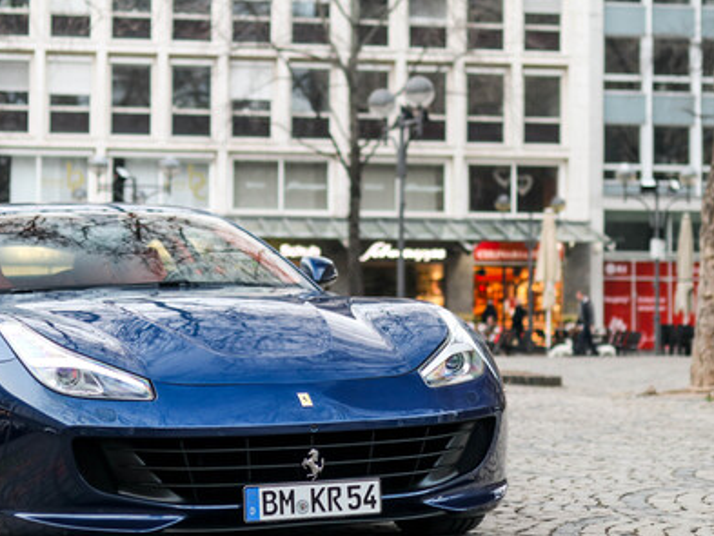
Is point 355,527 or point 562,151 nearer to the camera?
point 355,527

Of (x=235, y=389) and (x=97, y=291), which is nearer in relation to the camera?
(x=235, y=389)

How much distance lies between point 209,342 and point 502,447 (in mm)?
1157

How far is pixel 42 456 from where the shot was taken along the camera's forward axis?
14.9 ft

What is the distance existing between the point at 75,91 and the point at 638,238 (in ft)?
62.6

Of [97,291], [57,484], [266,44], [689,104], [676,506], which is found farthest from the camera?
[689,104]

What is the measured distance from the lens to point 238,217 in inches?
1814

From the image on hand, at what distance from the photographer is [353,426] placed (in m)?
4.69

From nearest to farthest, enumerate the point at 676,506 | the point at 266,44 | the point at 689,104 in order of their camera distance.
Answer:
the point at 676,506 < the point at 266,44 < the point at 689,104

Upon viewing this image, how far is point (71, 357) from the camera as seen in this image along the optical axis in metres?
4.69

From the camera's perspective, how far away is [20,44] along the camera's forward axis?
151 feet

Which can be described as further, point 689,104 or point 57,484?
point 689,104

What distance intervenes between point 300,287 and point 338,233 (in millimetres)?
38907

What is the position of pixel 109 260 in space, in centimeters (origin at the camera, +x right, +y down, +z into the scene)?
(-102, -3, 597)

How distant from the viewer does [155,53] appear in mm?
46469

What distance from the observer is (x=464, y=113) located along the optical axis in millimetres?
47621

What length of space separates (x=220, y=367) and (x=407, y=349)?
72cm

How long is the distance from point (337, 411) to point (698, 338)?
11720 mm

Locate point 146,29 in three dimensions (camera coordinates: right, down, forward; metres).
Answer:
(-6.81, -7.69, 46.88)

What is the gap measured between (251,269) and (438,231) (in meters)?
39.8

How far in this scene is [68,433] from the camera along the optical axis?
4.51m

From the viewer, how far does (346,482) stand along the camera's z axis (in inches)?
187

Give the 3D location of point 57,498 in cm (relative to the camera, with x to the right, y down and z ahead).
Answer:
(-95, 73, 457)
